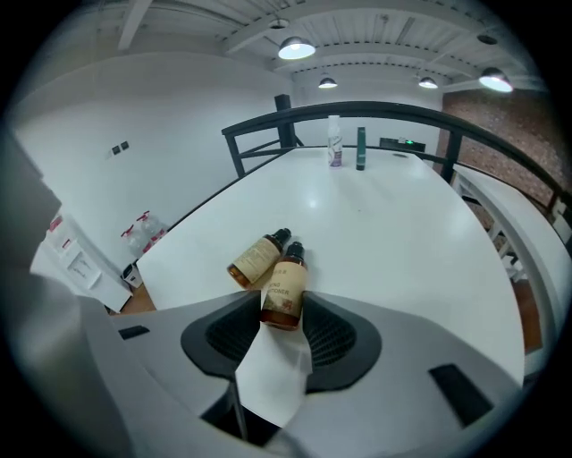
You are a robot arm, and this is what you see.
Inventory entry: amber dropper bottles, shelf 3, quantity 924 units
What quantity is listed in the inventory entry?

924 units

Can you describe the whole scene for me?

A gripper with black fingers is at a white table, with a brown bottle between its fingertips and another brown bottle lying beside it. A white bottle and a dark green container stand near the far end of the table. The room has white walls, a brick wall on the right and round lamps hanging from the ceiling.

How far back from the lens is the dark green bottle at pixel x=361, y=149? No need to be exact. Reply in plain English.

The depth is 29 cm.

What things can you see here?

Two brown bottles, a white bottle, a dark green container, a white table, a black rail, hanging lamps, large clear bottles on the left and a gripper.

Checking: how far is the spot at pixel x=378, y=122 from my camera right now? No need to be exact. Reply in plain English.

I'd say 347 cm.

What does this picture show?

It shows a wide-angle view of a gripper at a brown bottle on a white table, with a few other bottles on the table.

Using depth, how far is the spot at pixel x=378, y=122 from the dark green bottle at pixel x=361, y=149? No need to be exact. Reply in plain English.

It comes to 561 cm.

